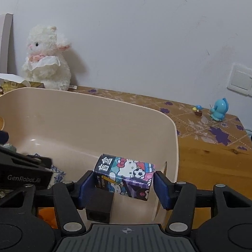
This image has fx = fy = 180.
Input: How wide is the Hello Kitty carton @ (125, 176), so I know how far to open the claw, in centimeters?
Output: I'd say 2.8 cm.
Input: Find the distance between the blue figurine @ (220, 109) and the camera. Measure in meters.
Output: The camera is 0.469 m from the blue figurine @ (220, 109).
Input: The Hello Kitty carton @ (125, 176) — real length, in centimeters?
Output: 4.5 cm end to end.
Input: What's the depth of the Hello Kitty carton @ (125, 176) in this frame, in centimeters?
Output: 12.9 cm or so.
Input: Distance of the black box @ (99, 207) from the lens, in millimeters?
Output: It's about 211 mm away.
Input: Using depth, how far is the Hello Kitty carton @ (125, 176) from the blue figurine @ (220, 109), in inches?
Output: Somewhere around 17.6 in.
